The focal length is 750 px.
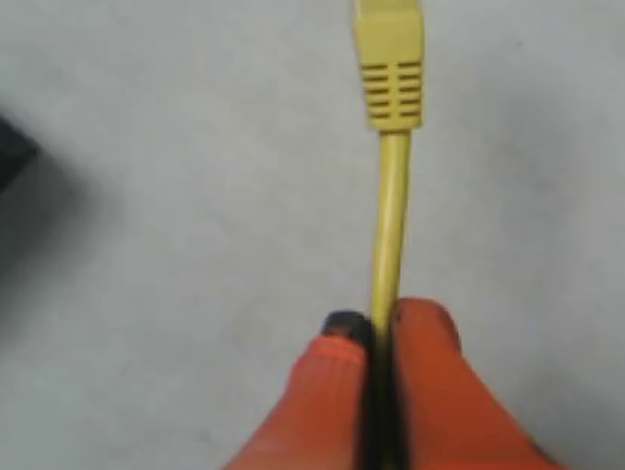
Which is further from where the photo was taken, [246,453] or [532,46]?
[532,46]

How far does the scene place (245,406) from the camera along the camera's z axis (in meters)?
0.178

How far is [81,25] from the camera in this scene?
163 mm

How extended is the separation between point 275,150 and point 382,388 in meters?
0.074

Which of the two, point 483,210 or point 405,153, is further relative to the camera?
point 483,210

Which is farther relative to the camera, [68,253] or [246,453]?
[68,253]

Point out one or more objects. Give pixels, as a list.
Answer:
- yellow ethernet cable (388, 222)

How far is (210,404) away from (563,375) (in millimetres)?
84

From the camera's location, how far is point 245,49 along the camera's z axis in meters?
0.166

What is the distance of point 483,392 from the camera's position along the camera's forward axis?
9.1 centimetres

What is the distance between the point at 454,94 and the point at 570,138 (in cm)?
3.1

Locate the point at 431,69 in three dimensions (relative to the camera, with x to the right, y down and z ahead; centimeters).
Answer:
(2.8, -3.8, 17.0)

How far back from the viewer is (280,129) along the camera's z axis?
16.9 cm

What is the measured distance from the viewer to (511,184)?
17.6 centimetres

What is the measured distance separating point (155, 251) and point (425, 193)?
0.204 feet

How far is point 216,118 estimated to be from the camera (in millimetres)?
168

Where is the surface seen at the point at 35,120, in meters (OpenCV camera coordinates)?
(-0.059, -0.025, 0.165)

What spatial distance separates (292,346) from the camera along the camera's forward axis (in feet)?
0.580
